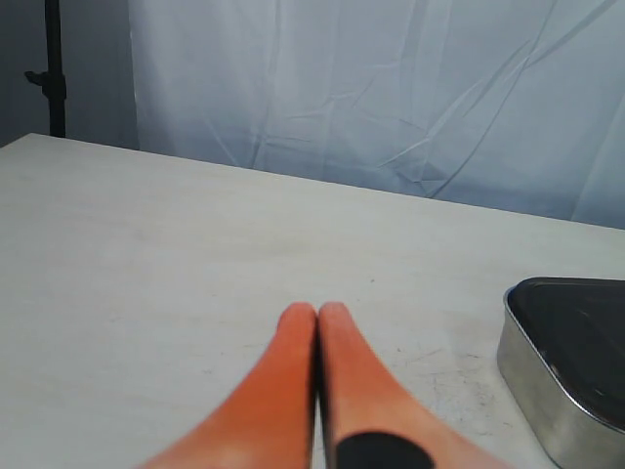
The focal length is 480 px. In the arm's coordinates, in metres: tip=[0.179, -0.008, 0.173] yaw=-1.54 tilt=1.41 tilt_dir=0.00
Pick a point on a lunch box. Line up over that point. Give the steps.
Lunch box: pixel (546, 390)
Going straight down, the gripper lands: below the image
Gap right in the image ~ 0.184 m
Gap up in the image ~ 0.135 m
Image right, in the arm's axes = (cos(yaw), sin(yaw)) = (cos(-1.54), sin(-1.54)) = (0.031, -1.000)
Image up, in the arm's axes = (-sin(yaw), cos(yaw)) = (1.000, 0.031)
Move = gap right * image right + gap up * image up = 0.184 * (0.031, -1.000) + 0.135 * (1.000, 0.031) = (0.141, -0.180) m
Target = tip + move = (0.179, -0.008) + (0.141, -0.180) = (0.320, -0.188) m
Distance to move = sqrt(0.141**2 + (-0.180)**2) = 0.229 m
Lined up to begin with (within 0.02 m)? 0.229 >= 0.02, so no
